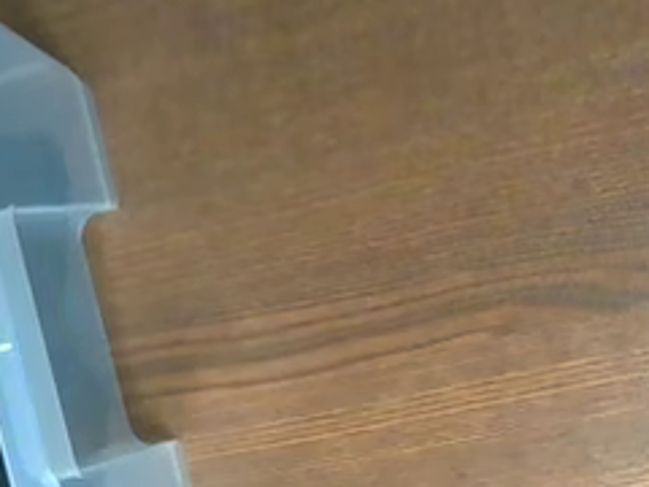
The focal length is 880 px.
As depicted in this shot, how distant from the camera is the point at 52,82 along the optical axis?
1.204 feet

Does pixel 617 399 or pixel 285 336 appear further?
pixel 285 336

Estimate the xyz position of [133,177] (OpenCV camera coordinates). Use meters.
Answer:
(-0.083, -0.029, 0.389)

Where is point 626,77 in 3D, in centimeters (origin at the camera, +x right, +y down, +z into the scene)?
(12.0, -6.6, 34.5)

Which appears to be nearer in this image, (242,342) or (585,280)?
(585,280)

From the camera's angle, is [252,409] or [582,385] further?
[252,409]

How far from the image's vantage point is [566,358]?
348mm

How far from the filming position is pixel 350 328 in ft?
1.21

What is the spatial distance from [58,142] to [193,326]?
9.4 cm

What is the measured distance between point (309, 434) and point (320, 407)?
1.3 cm

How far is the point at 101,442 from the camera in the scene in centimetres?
36.4

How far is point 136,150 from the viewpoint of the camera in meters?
0.39

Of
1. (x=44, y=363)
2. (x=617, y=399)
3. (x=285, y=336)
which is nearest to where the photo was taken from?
(x=44, y=363)

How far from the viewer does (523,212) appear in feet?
1.16

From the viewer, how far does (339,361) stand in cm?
36.8

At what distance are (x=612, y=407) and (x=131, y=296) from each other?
20.9cm

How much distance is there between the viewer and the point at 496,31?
356 mm

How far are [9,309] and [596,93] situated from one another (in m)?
0.23

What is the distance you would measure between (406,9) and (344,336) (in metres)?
0.14

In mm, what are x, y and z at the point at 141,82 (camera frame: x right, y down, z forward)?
(-79, -70, 388)

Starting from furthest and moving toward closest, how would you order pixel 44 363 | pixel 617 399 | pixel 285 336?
pixel 285 336, pixel 617 399, pixel 44 363

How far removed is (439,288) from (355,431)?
0.229 feet

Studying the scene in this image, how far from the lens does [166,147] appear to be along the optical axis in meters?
0.39
